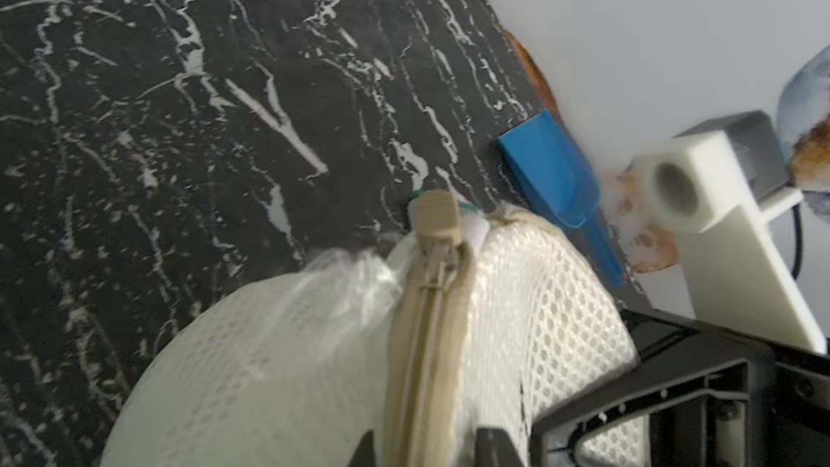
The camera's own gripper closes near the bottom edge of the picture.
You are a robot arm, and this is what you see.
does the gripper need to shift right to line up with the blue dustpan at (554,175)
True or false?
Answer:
true
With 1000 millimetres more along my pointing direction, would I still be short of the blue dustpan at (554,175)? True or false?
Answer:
false
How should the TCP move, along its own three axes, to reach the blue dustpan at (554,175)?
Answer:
123 millimetres to the right, 141 millimetres down, 406 millimetres forward
